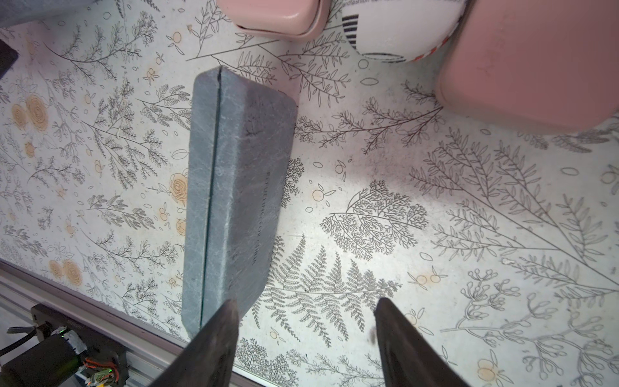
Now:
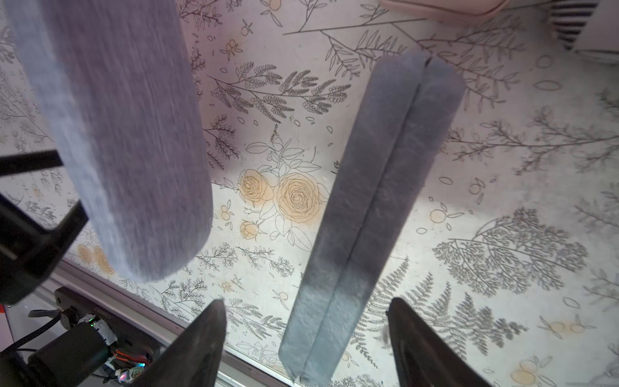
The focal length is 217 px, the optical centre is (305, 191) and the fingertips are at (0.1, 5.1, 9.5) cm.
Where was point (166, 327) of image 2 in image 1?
[129, 330]
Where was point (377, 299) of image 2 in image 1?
[288, 276]
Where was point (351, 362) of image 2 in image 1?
[279, 340]
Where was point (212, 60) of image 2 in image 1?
[138, 86]
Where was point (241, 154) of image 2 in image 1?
[169, 161]
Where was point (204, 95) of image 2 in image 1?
[136, 115]
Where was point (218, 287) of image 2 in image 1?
[166, 284]
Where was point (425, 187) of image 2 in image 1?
[304, 172]
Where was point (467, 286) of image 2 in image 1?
[350, 253]
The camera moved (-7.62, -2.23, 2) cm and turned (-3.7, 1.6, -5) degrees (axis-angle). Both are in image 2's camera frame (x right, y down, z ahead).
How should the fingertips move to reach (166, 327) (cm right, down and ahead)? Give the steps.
Same point in image 1: (129, 330)
Lens distortion: small
With the camera's turn undone = (129, 330) rotated by (3.7, -1.6, 5) degrees = (115, 298)
Shift in x = 115 - 166 = -51 px
Pixels from centre = 115 - 305 = -190 px
Depth = (focal length * move right - pixels from centre * move ahead) / shift = (217 * (-7.62) - (-190) * 2) / (-51) = (-1653.54 - (-380)) / (-51) = -1273.54 / (-51) = 25.0 cm
Right of the camera ~ -16.1 cm
Down from the camera ~ 14.7 cm
From the fingertips = (right, down, depth) - fingertips = (-16.1, 14.7, 25.0) - (0.1, 5.1, 9.5) = (-16.2, 9.6, 15.5) cm
Would the fingertips close on that exact spot? no
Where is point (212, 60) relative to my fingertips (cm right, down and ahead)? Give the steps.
Same point in image 1: (138, 86)
Lens distortion: small
With the camera's turn undone = (138, 86) rotated by (3.7, -1.6, 5) degrees = (133, 50)
Shift in x = 133 - 212 = -79 px
Pixels from centre = 133 - 305 = -172 px
Depth = (focal length * move right - pixels from centre * move ahead) / shift = (217 * (-7.62) - (-172) * 2) / (-79) = (-1653.54 - (-344)) / (-79) = -1309.54 / (-79) = 16.6 cm
Right of the camera ~ -7.2 cm
Down from the camera ~ -9.3 cm
From the fingertips = (right, down, depth) - fingertips = (-7.2, -9.3, 16.6) - (0.1, 5.1, 9.5) = (-7.3, -14.4, 7.1) cm
Would the fingertips close on that exact spot? no
